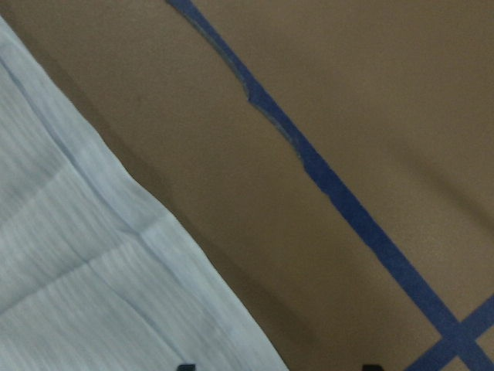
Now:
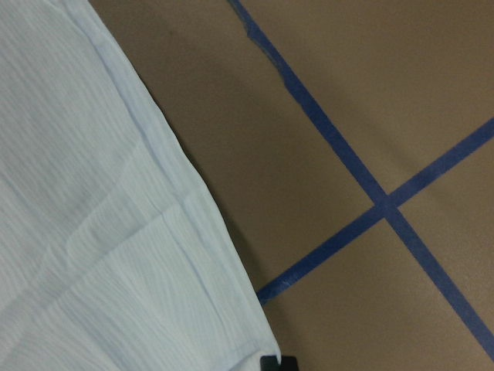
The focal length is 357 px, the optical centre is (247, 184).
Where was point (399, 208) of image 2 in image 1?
[477, 341]
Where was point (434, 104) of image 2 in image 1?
out of view
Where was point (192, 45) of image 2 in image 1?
[170, 114]
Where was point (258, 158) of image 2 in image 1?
[270, 274]
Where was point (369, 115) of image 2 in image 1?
[426, 208]
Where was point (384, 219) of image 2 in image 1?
[457, 359]
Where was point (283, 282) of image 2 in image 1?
out of view
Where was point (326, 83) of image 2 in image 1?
[363, 165]
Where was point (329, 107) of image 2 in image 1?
[369, 198]
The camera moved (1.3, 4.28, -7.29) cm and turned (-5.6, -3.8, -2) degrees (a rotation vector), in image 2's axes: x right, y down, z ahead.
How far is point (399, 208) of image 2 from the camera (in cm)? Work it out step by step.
In image 1: (477, 341)
Lens distortion: small
Corrected for the turn = (477, 341) rotated by (5.6, 3.8, 2) degrees = (497, 315)
Shift in y = 315 - 208 = 107 px
Pixels from centre = 315 - 184 = 131 px
Depth = (focal length × move down - pixels from centre × move ahead) / shift = (357 × 4.28 - 131 × (-7.29)) / 107 = (1527.96 - (-954.99)) / 107 = 2482.95 / 107 = 23.2 cm
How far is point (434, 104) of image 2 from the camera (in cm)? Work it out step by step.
In image 1: out of view, so can't triangulate
Estimated depth ≈ 22.6 cm
